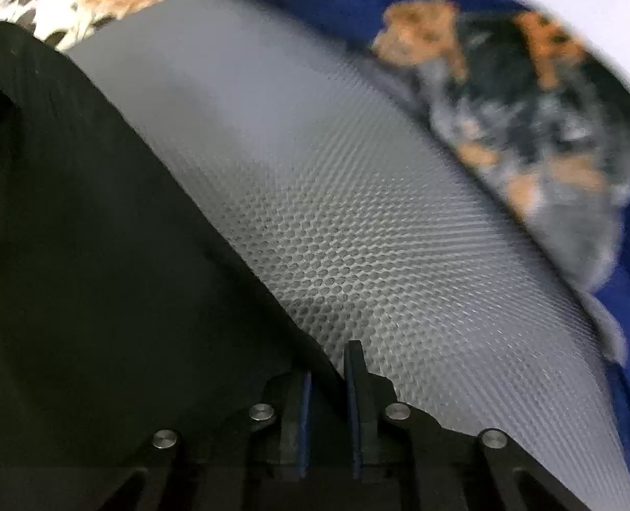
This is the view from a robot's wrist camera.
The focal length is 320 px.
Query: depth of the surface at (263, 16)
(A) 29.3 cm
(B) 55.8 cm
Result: (A)
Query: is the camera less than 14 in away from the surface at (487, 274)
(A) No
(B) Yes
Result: (B)
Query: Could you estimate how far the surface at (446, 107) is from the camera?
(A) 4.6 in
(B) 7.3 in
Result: (B)
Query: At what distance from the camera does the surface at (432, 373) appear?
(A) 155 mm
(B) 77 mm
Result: (A)
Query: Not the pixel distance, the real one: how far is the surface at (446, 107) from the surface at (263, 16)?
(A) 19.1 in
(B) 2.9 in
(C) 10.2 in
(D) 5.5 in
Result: (C)
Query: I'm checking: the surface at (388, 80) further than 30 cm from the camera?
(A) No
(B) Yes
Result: (A)
